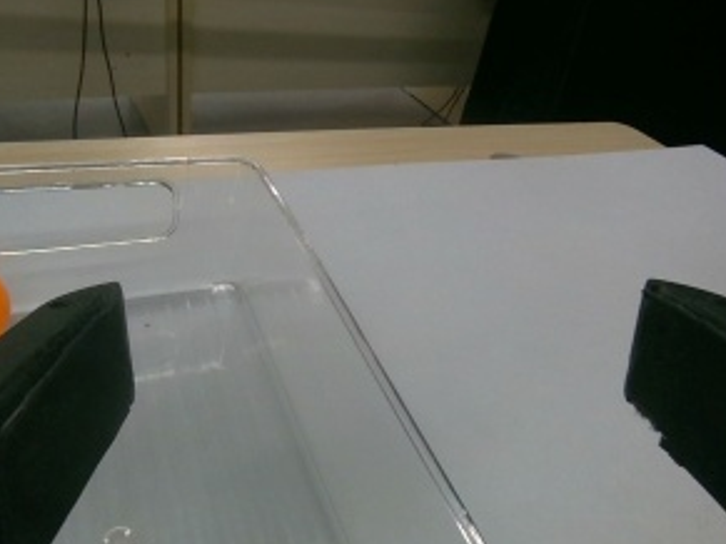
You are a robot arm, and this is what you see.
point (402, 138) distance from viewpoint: 21 in
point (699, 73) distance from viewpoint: 45 in
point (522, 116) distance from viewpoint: 60 in
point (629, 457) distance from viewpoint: 10 in
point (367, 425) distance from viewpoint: 10 in
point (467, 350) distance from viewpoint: 12 in
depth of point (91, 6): 49 in
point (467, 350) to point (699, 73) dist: 45 in
